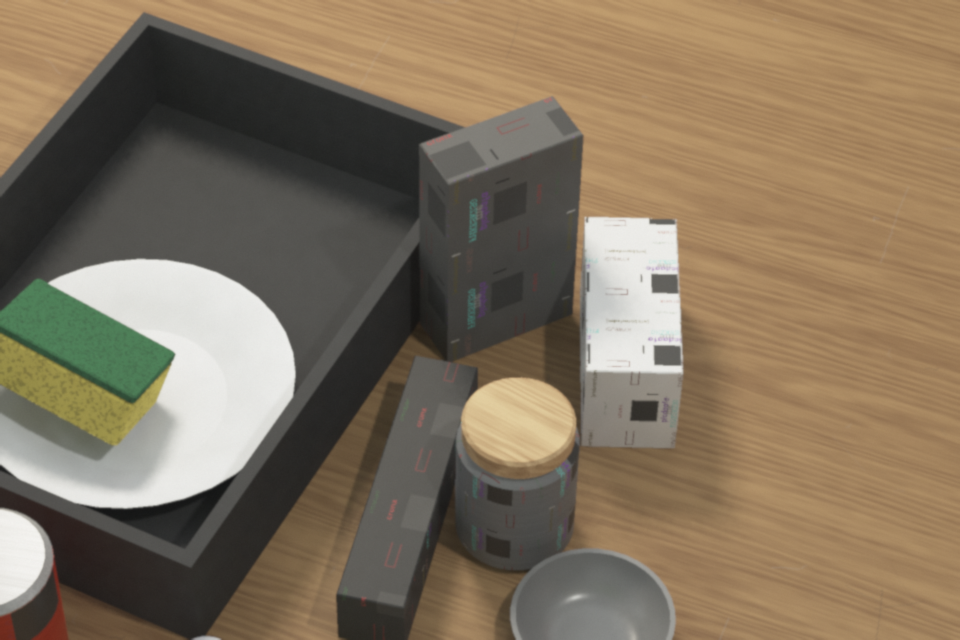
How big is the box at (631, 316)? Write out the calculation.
True span ≈ 14.4 cm
Edge pixels: (631, 218), (631, 446)
Span in the image = 446 - 218 = 228 px
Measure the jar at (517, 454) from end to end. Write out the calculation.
True span ≈ 11.6 cm
Edge pixels: (516, 569), (518, 378)
Span in the image = √((518 - 516)² + (569 - 378)²) = 191 px
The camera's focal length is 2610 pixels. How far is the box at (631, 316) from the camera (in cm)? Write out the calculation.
Depth = focal length · true span / span in the image = 2610 · 14.4 / 228 = 164.8 cm
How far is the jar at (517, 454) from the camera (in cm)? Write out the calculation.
Depth = focal length · true span / span in the image = 2610 · 11.6 / 191 = 158.5 cm
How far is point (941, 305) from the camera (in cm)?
168.7
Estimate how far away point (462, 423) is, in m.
1.49
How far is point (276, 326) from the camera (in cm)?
163.2
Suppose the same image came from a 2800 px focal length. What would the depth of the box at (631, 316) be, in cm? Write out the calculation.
Depth = focal length · true span / span in the image = 2800 · 14.4 / 228 = 176.8 cm
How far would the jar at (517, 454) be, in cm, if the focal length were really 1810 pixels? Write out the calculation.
Depth = focal length · true span / span in the image = 1810 · 11.6 / 191 = 109.9 cm
